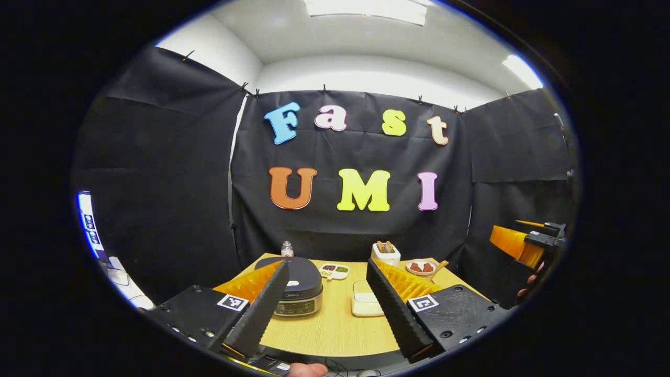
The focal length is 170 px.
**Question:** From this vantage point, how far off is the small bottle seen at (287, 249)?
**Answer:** 718 millimeters

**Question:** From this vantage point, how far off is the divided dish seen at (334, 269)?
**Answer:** 762 millimeters

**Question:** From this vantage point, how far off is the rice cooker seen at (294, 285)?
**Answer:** 369 millimeters

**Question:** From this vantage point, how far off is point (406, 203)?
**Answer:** 1004 millimeters

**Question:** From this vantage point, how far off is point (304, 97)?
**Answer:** 1038 millimeters

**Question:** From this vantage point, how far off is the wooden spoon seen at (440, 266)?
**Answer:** 463 millimeters

